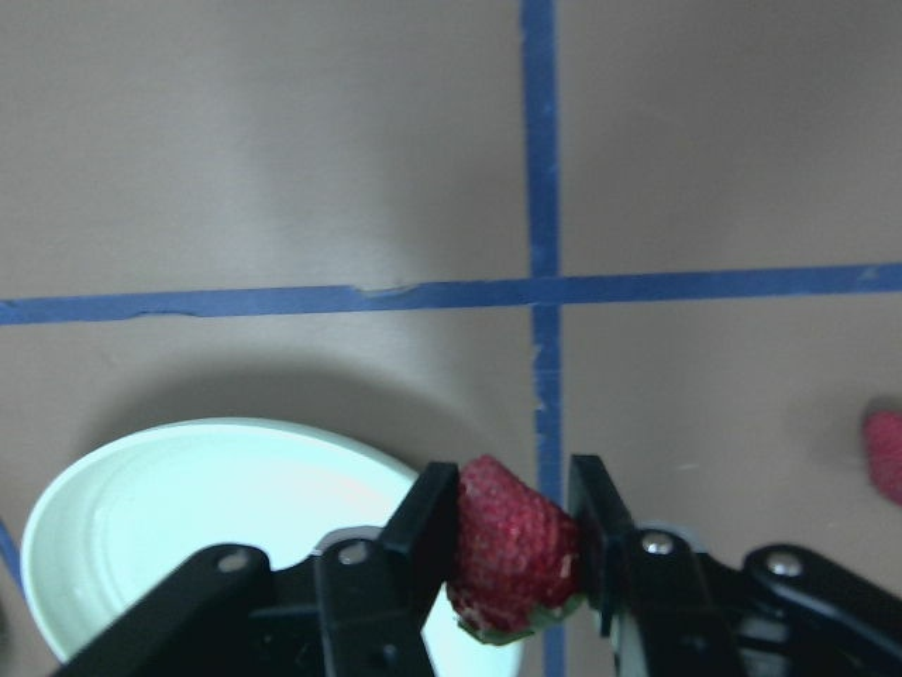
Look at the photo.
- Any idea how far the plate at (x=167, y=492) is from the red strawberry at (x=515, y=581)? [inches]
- 6.9 inches
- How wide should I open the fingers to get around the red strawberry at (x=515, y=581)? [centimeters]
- 2.3 centimeters
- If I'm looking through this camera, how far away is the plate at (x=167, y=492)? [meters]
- 0.251 meters
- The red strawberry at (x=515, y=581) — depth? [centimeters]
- 12.5 centimeters
